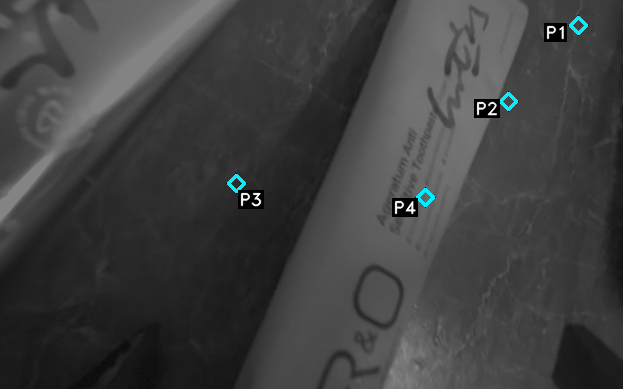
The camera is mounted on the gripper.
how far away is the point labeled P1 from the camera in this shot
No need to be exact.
roughly 15cm

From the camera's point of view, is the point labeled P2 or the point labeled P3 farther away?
the point labeled P2

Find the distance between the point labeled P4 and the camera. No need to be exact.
roughly 11cm

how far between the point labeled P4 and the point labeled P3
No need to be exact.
roughly 5cm

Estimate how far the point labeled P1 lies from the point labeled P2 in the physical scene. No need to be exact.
roughly 5cm

